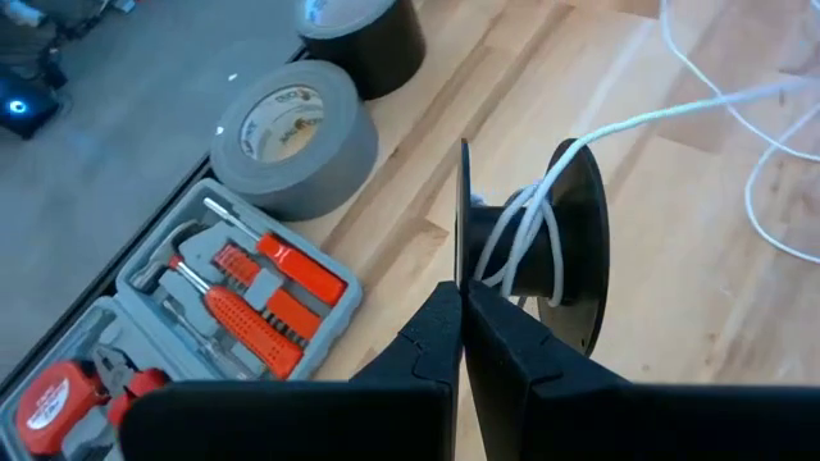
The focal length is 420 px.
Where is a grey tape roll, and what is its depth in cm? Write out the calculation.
Position in the image: (300, 101)
Edges: (228, 188), (362, 103)
Span in the image = √((362 - 228)² + (188 - 103)²) = 159 px
Physical span ≈ 12.7 cm
Depth = focal length · physical span / span in the image = 420 · 12.7 / 159 = 33.5 cm
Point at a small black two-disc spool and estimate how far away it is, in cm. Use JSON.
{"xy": [577, 197], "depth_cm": 12.8}
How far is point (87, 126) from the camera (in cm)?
203.9
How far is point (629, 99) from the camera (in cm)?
32.1
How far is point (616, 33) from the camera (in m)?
0.35
